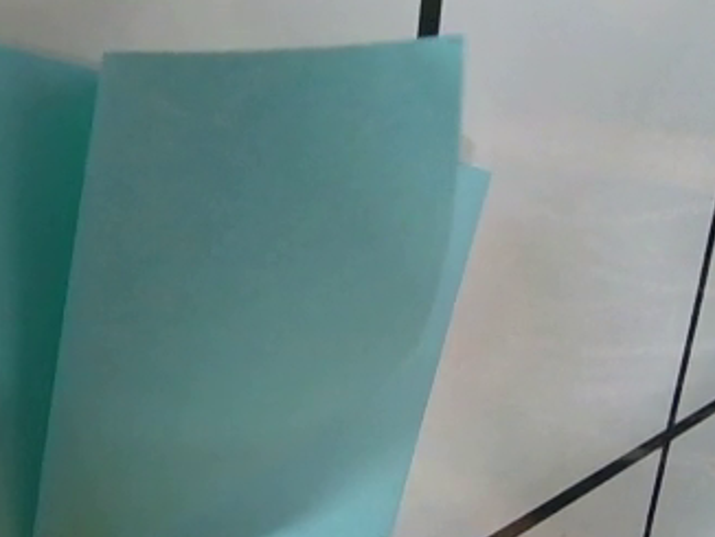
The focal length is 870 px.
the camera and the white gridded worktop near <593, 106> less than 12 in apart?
yes

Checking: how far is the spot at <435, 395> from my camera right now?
4.9 in

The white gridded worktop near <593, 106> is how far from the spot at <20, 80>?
3.7 in

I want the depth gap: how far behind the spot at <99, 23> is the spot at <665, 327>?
4.3 in

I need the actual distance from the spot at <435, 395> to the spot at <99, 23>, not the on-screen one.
2.8 in

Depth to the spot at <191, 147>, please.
3.2 in

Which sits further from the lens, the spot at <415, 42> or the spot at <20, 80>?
the spot at <415, 42>

